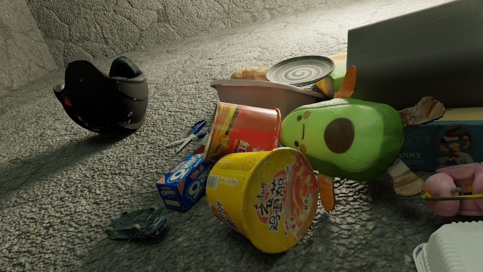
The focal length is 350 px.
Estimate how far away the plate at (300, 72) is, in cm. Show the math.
Opposite edges: (265, 78), (334, 64)
True size ≈ 18.0 cm
Size in the image = √((334 - 265)² + (78 - 64)²) = 70 px
Depth = focal length · true size / size in the image = 350 · 18.0 / 70 = 90.0 cm
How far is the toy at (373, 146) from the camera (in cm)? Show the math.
Opposite edges: (286, 116), (442, 116)
True size ≈ 23.6 cm
Size in the image = 442 - 286 = 156 px
Depth = focal length · true size / size in the image = 350 · 23.6 / 156 = 52.9 cm
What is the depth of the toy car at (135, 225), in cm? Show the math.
Opposite edges: (104, 229), (166, 219)
True size ≈ 10.5 cm
Size in the image = √((166 - 104)² + (229 - 219)²) = 63 px
Depth = focal length · true size / size in the image = 350 · 10.5 / 63 = 58.3 cm
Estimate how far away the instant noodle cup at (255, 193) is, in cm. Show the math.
Opposite edges: (206, 200), (318, 200)
True size ≈ 15.8 cm
Size in the image = 318 - 206 = 112 px
Depth = focal length · true size / size in the image = 350 · 15.8 / 112 = 49.4 cm
